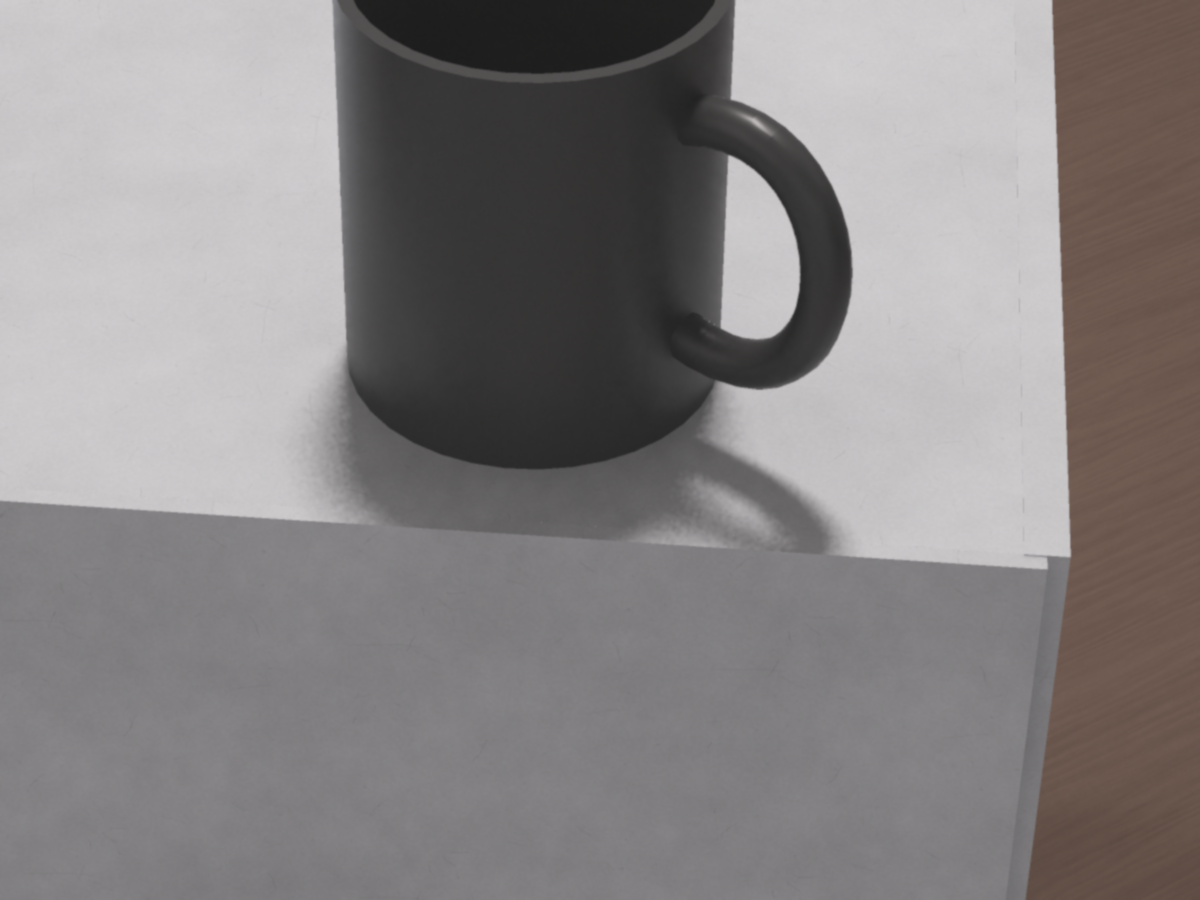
> How far does the mug at (558,223) lie from the point of view of this shot?
1) 64.1 centimetres 2) 96.1 centimetres
1
> If I'm looking through this camera, how far away is point (207,809)?
1) 71.7 centimetres 2) 38.5 centimetres 3) 133.6 centimetres
1
> Work out how far point (1153,627) is from the camera's viewpoint.
1) 129.0 centimetres 2) 592.1 centimetres 3) 276.4 centimetres
1
> Say the depth of point (130,388).
1) 46.5 centimetres 2) 69.7 centimetres 3) 104.4 centimetres
2
> Tell me whether point (962,146) is closer to the camera than point (577,281).
1) Yes 2) No
2
> Distance of point (221,124) from camera < 150 centimetres?
1) Yes 2) No
1
> If I'm looking through this camera, how far away is point (76,748)?
1) 171.7 centimetres 2) 70.9 centimetres 3) 45.6 centimetres 4) 110.4 centimetres
2
> From point (130,388), how far is the mug at (558,223)?
1) 6.4 centimetres 2) 10.8 centimetres
2
